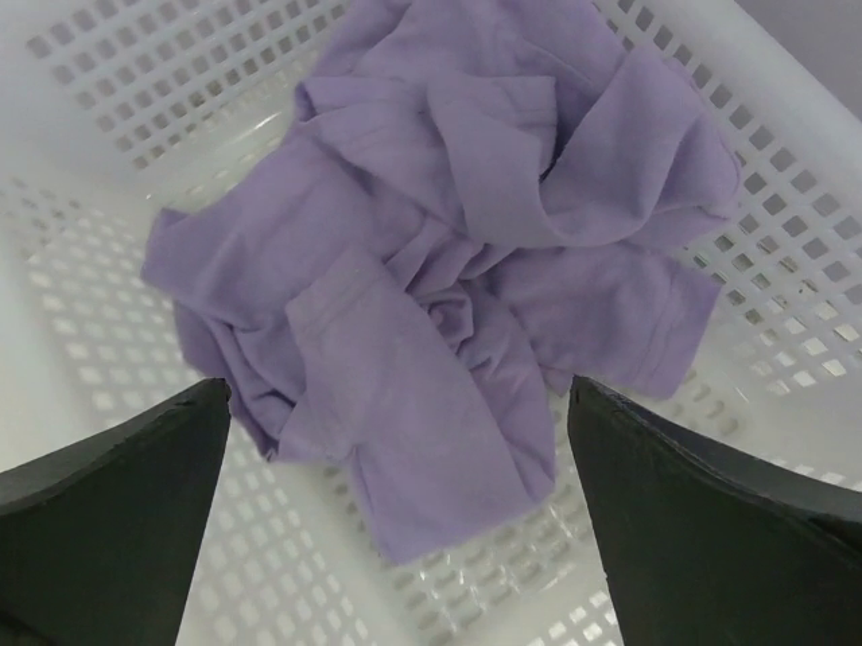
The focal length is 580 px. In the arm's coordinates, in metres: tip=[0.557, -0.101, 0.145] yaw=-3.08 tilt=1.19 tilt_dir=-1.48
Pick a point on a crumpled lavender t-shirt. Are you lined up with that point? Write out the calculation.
Crumpled lavender t-shirt: pixel (439, 269)
Going straight down, the gripper lands at: (411, 431)
Error right in the image ≈ 0.012 m
Error up in the image ≈ 0.063 m
Image right, in the arm's axes = (cos(yaw), sin(yaw)) = (cos(-3.08), sin(-3.08)) = (-0.998, -0.062)
Image up, in the arm's axes = (-sin(yaw), cos(yaw)) = (0.062, -0.998)
Move = error right × image right + error up × image up = 0.012 × (-0.998, -0.062) + 0.063 × (0.062, -0.998) = (-0.008, -0.064) m
Goal = tip + move = (0.557, -0.101) + (-0.008, -0.064) = (0.549, -0.165) m
Distance to move = √((-0.008)² + (-0.064)²) = 0.064 m
Lined up (within 0.02 m)? 0.064 ≥ 0.02, so no
